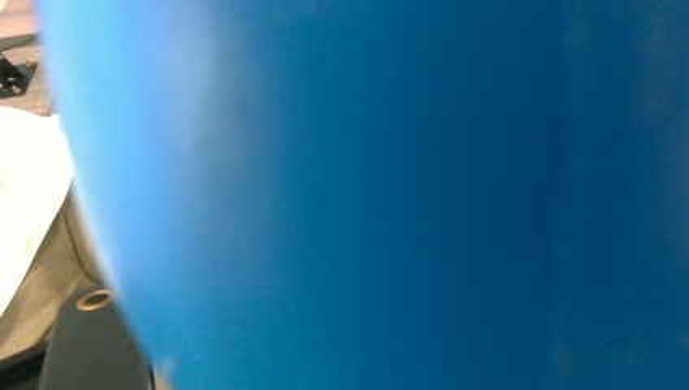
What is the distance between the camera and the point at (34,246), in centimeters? 27.4 cm
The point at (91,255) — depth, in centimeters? 32.5 cm
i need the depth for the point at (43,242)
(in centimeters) 28.5 cm
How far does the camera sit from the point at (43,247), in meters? 0.284 m
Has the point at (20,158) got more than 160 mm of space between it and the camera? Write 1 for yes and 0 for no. 1
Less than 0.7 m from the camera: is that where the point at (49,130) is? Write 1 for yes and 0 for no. 1
